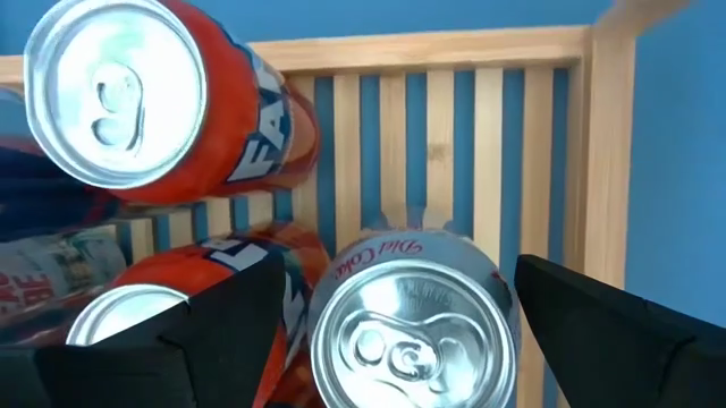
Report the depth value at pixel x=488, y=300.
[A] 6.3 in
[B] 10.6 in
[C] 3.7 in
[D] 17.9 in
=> [C] 3.7 in
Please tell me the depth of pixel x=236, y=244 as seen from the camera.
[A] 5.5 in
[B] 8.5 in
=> [A] 5.5 in
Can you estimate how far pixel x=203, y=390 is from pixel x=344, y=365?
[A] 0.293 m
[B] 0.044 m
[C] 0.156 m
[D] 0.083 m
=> [B] 0.044 m
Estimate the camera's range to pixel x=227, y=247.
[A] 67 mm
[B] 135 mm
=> [B] 135 mm
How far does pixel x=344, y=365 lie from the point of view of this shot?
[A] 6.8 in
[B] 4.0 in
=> [B] 4.0 in
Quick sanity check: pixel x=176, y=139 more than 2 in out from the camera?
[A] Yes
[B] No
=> [A] Yes
